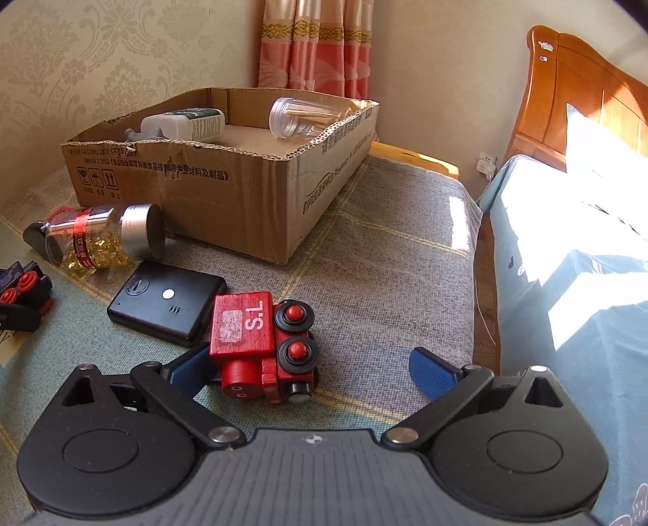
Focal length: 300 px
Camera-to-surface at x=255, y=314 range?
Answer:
~0.135m
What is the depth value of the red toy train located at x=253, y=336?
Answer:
~0.126m
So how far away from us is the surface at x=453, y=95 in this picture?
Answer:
~1.035m
